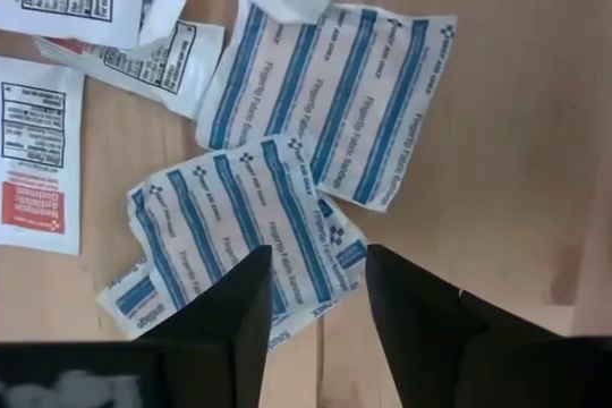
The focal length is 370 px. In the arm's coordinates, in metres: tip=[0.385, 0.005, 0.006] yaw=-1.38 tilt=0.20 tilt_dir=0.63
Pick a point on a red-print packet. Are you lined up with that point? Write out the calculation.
Red-print packet: at (32, 160)
Spot straight below the gripper: (327, 254)
Gap right in the picture ≈ -0.096 m
Gap up in the picture ≈ 0.030 m
Picture right, in the arm's axes = (cos(yaw), sin(yaw)) = (cos(-1.38), sin(-1.38)) = (0.190, -0.982)
Picture up, in the arm's axes = (-sin(yaw), cos(yaw)) = (0.982, 0.190)
Move = gap right × picture right + gap up × picture up = -0.096 × (0.190, -0.982) + 0.030 × (0.982, 0.190) = (0.011, 0.100) m
Goal = tip + move = (0.385, 0.005) + (0.011, 0.100) = (0.396, 0.105) m
Distance to move = √(0.011² + 0.100²) = 0.101 m
Lined up (within 0.02 m)? 0.101 ≥ 0.02, so no
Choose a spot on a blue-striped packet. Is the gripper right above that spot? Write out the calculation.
Blue-striped packet: at (251, 228)
Spot straight below the gripper: (327, 254)
Gap right in the picture ≈ -0.025 m
Gap up in the picture ≈ 0.008 m
Picture right, in the arm's axes = (cos(yaw), sin(yaw)) = (cos(-1.38), sin(-1.38)) = (0.190, -0.982)
Picture up, in the arm's axes = (-sin(yaw), cos(yaw)) = (0.982, 0.190)
Move = gap right × picture right + gap up × picture up = -0.025 × (0.190, -0.982) + 0.008 × (0.982, 0.190) = (0.003, 0.026) m
Goal = tip + move = (0.385, 0.005) + (0.003, 0.026) = (0.388, 0.031) m
Distance to move = √(0.003² + 0.026²) = 0.026 m
Lined up (within 0.02 m)? 0.026 ≥ 0.02, so no
